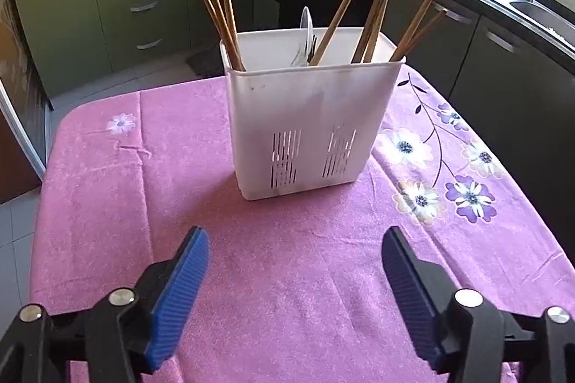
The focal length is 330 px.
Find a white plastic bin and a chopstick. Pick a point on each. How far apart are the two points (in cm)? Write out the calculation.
White plastic bin: at (304, 127), depth ≈ 27.5 cm
Chopstick: at (364, 50), depth ≈ 28.3 cm
Offset across the image ≈ 9.0 cm
Depth offset = 28.3 - 27.5 = 0.8 cm
Distance = sqrt(offset across the image^2 + depth offset^2) = sqrt(9.0^2 + 0.8^2) = 9.0 cm
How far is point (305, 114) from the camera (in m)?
0.263
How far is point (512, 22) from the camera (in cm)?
67.5
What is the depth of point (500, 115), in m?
0.823
